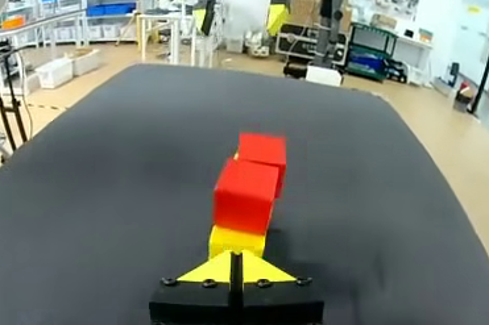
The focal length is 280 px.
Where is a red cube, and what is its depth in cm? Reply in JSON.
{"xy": [245, 188], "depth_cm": 14.3}
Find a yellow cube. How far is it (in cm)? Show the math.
Position in the image: (226, 240)
Opposite edges: (210, 242), (264, 242)
Span in pixels = 264 - 210 = 54 px
Physical span ~ 3.1 cm
Depth = focal length * physical span / span in pixels = 280 * 3.1 / 54 = 16.1 cm
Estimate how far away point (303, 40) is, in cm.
345.1
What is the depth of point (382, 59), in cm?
368.8
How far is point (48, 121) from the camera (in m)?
1.806
